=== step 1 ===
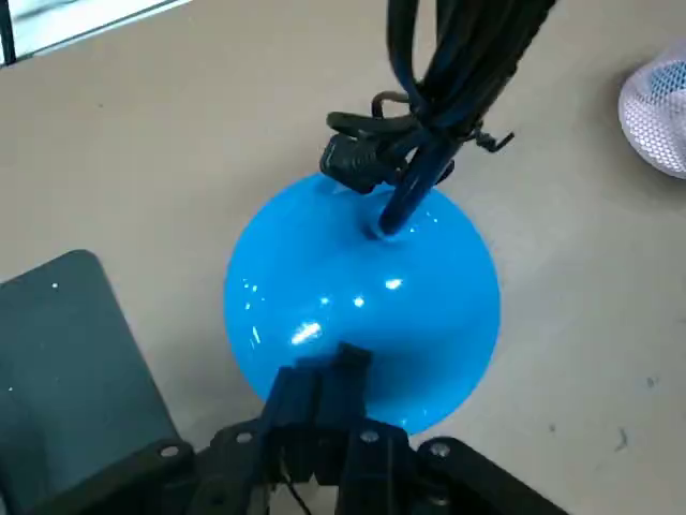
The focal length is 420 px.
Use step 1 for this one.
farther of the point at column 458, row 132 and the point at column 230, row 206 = point at column 230, row 206
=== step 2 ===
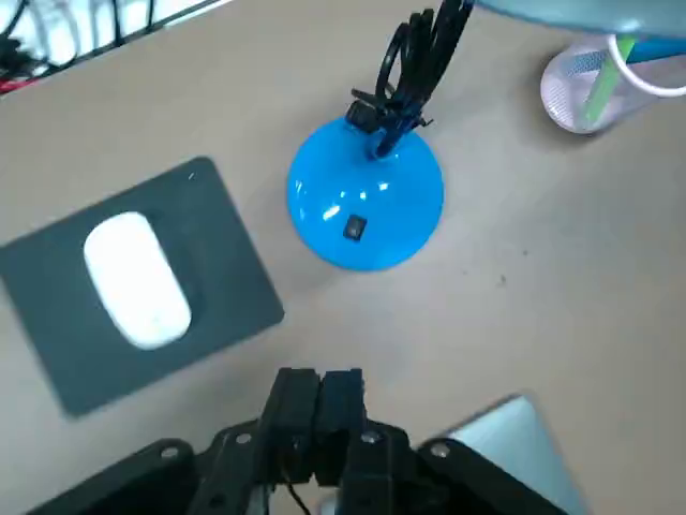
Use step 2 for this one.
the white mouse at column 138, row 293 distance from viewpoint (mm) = 337
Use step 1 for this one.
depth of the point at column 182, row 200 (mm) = 221
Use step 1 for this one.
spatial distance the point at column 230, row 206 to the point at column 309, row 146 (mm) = 55
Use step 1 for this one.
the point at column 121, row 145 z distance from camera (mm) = 225
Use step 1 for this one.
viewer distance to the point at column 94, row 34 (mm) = 240
